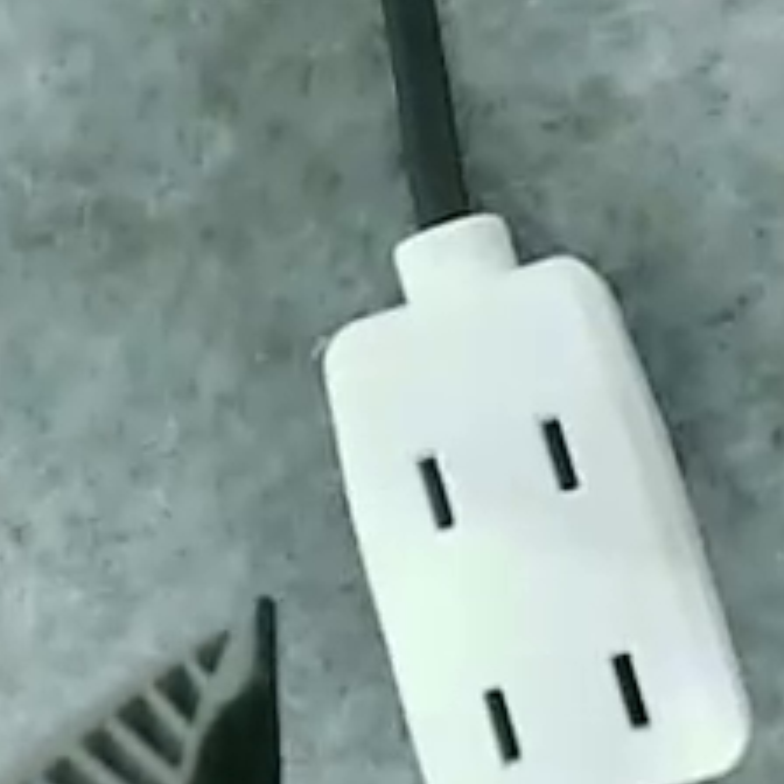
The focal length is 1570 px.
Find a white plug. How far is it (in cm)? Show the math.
Location: (544, 596)
Endpoints: (365, 562), (678, 473)
Size in the image = √((678 - 365)² + (562 - 473)²) = 325 px
Physical size ≈ 2.9 cm
Distance = focal length × physical size / size in the image = 1570 × 2.9 / 325 = 14.0 cm
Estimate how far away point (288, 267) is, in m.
0.171
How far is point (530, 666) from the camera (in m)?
0.139
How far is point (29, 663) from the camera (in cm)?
18.0
